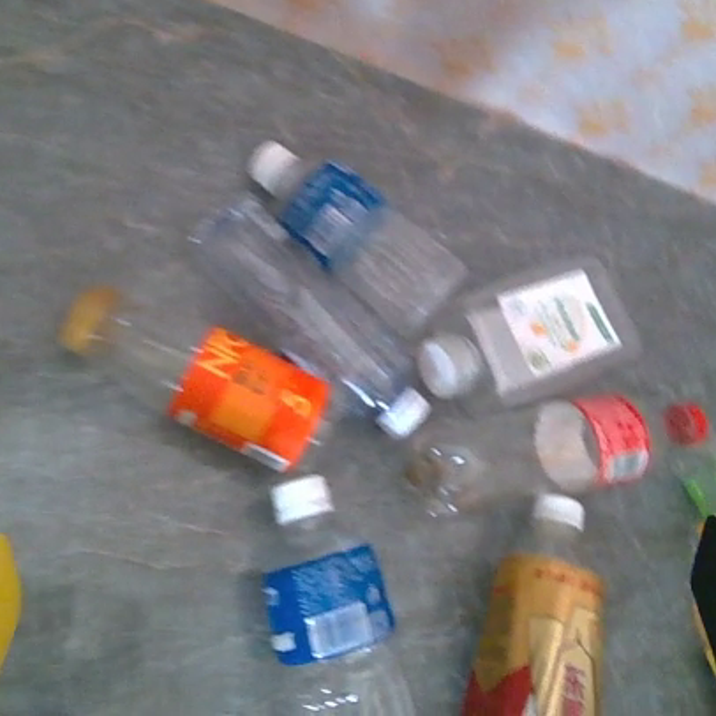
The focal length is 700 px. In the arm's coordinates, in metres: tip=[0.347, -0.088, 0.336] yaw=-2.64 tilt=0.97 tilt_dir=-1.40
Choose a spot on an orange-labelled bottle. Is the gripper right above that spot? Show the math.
Orange-labelled bottle: at (249, 395)
Going straight down, the gripper lands at: (101, 606)
Offset right in the image ≈ 0.057 m
Offset up in the image ≈ 0.103 m
Image right, in the arm's axes = (cos(yaw), sin(yaw)) = (cos(-2.64), sin(-2.64)) = (-0.877, -0.481)
Image up, in the arm's axes = (-sin(yaw), cos(yaw)) = (0.481, -0.877)
Move = offset right · image right + offset up · image up = 0.057 · (-0.877, -0.481) + 0.103 · (0.481, -0.877) = (0.000, -0.118) m
New position = tip + move = (0.347, -0.088) + (0.000, -0.118) = (0.347, -0.206) m
Length of the move = √(0.000² + (-0.118)²) = 0.118 m
Lined up (within 0.02 m)? 0.118 ≥ 0.02, so no
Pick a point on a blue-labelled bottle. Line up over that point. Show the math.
Blue-labelled bottle: at (328, 600)
Going straight down, the gripper lands at: (101, 606)
Offset right in the image ≈ 0.103 m
Offset up in the image ≈ 0.002 m
Image right, in the arm's axes = (cos(yaw), sin(yaw)) = (cos(-2.64), sin(-2.64)) = (-0.877, -0.481)
Image up, in the arm's axes = (-sin(yaw), cos(yaw)) = (0.481, -0.877)
Move = offset right · image right + offset up · image up = 0.103 · (-0.877, -0.481) + 0.002 · (0.481, -0.877) = (-0.089, -0.051) m
New position = tip + move = (0.347, -0.088) + (-0.089, -0.051) = (0.258, -0.139) m
Length of the move = √((-0.089)² + (-0.051)²) = 0.103 m
Lined up before moving (within 0.02 m)? 0.103 ≥ 0.02, so no
